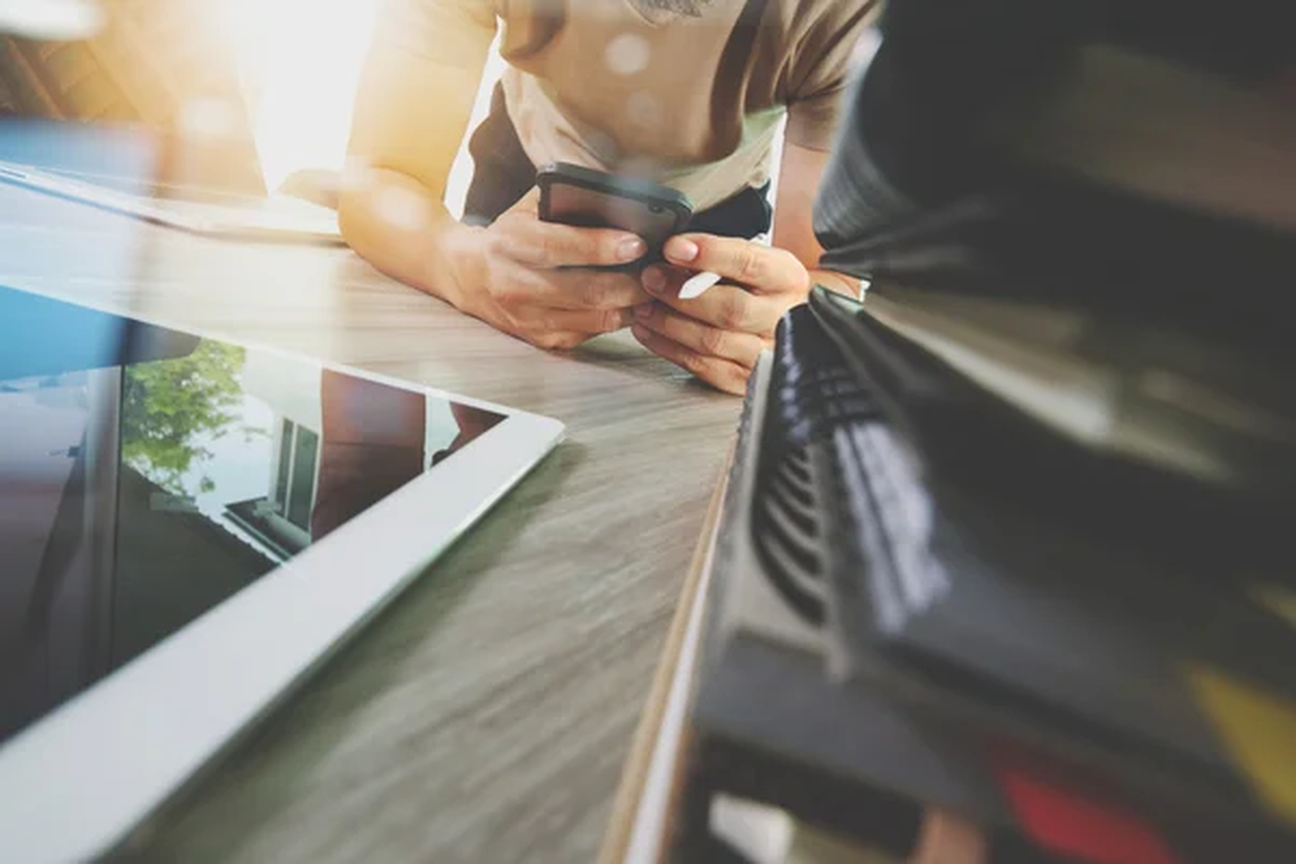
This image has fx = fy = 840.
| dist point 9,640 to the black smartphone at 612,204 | 31 cm |
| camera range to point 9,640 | 15 cm |
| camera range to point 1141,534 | 13 cm |
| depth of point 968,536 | 13 cm |
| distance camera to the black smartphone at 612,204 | 41 cm |
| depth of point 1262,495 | 13 cm |
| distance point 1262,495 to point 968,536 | 4 cm |
